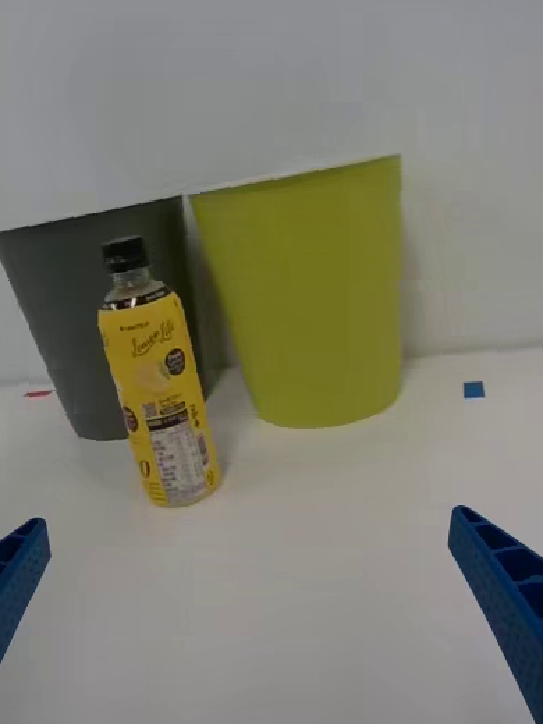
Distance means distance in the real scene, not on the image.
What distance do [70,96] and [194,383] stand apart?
42.6 cm

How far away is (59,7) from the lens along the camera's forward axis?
1.932 feet

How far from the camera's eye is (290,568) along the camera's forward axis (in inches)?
13.54

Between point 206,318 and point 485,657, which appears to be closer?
point 485,657

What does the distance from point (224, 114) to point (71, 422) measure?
0.377m

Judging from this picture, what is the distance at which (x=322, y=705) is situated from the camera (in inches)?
9.96

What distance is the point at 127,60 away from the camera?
0.598 metres

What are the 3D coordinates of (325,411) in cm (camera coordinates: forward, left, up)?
(51.3, -5.0, -4.6)

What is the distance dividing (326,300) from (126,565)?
26.2 centimetres

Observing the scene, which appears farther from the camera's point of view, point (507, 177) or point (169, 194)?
point (169, 194)

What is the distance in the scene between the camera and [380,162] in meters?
0.438

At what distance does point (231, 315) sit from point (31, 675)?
0.324 m

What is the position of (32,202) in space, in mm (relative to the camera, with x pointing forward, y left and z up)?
(692, 308, 206)

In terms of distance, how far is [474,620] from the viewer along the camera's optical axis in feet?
0.936

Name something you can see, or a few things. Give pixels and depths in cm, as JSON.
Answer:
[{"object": "small yellow plastic bottle", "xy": [159, 390], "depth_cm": 39.3}, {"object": "gray bin", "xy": [88, 316], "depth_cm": 50.5}, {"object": "light green bin", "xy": [312, 288], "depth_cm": 46.3}]

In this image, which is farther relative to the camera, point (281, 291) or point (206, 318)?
point (206, 318)

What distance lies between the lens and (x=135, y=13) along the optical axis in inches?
22.70

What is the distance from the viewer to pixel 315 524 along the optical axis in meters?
0.383
